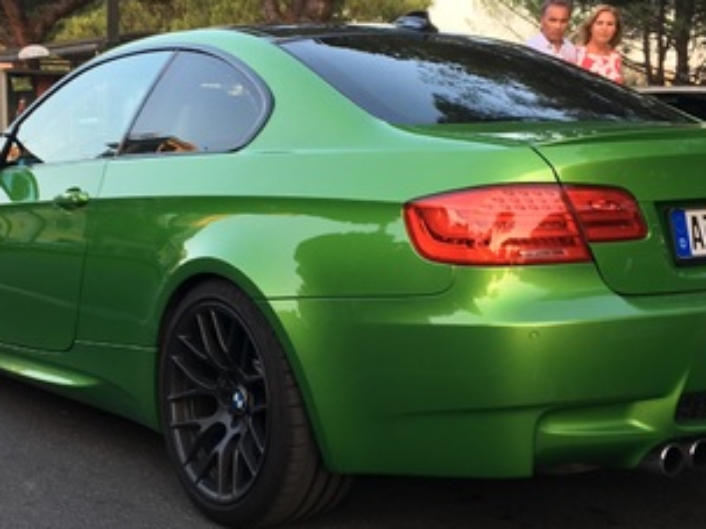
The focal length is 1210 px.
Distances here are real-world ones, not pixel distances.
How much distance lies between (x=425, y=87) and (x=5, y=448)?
86.4 inches

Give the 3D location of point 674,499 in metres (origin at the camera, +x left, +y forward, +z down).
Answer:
(-1.08, 4.16, 0.79)

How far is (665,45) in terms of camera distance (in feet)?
130

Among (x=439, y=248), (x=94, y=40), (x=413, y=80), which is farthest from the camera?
(x=94, y=40)

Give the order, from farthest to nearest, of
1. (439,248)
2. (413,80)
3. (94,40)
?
1. (94,40)
2. (413,80)
3. (439,248)

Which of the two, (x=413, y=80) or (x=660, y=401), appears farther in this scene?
(x=413, y=80)

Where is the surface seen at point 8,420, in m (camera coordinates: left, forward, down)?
(1.46, 5.11, 0.66)

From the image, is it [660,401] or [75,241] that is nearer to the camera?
[660,401]

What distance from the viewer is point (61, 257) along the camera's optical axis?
14.5ft

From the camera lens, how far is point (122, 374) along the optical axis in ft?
13.5

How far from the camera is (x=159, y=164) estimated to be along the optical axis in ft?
13.3

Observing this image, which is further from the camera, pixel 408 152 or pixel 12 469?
pixel 12 469

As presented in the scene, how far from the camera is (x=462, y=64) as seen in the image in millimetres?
4171

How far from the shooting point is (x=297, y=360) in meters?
3.35

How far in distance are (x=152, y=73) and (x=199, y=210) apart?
0.95 m

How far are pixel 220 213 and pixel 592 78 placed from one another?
1623 millimetres

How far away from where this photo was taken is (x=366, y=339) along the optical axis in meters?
3.19

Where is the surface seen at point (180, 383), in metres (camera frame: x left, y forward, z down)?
(0.55, 3.88, 0.38)

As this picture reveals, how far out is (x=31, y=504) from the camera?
13.1ft

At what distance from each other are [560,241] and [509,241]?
0.43 feet

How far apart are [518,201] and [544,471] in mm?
700

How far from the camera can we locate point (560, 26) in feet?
23.7

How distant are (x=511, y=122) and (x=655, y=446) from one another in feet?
3.41
